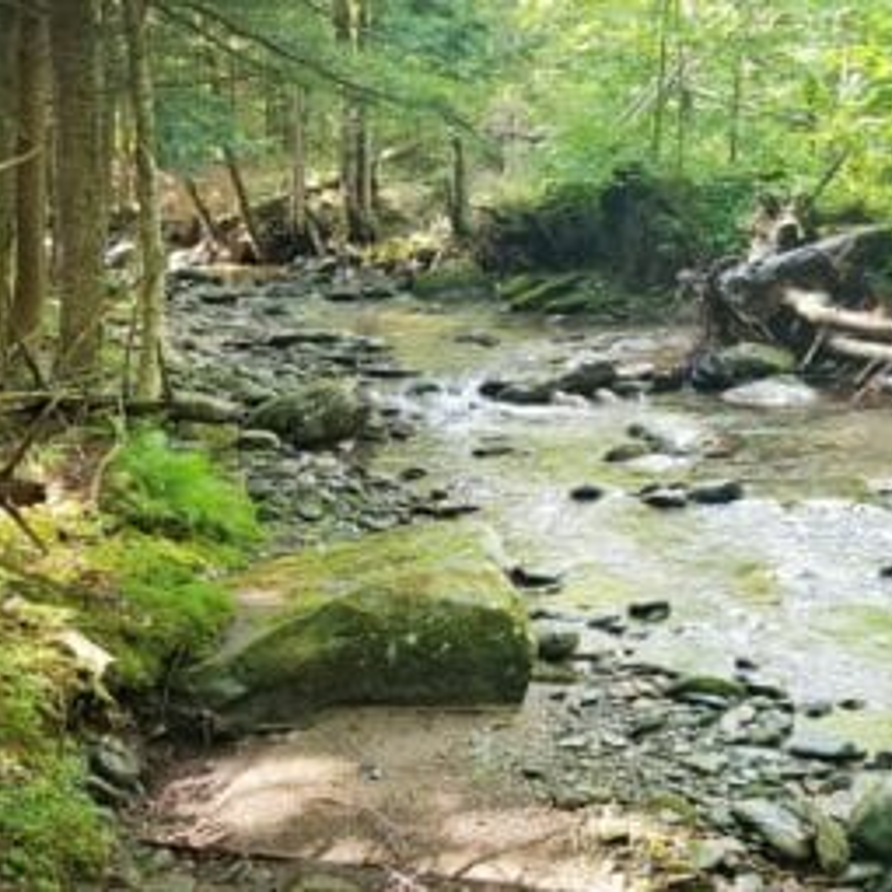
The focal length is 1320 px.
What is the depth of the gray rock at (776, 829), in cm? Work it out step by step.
Opposite edges: (743, 798), (810, 858)
Actual size: about 37.6 cm
Size in the image = sqrt((810 - 743)^2 + (858 - 798)^2) = 90 px
Depth = focal length * actual size / size in the image = 1320 * 37.6 / 90 = 551.5 cm
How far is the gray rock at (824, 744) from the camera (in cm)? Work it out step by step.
Opposite edges: (784, 742), (865, 754)
Actual size: about 40.0 cm
Size in the image = sqrt((865 - 784)^2 + (754 - 742)^2) = 82 px
Depth = focal length * actual size / size in the image = 1320 * 40.0 / 82 = 643.9 cm
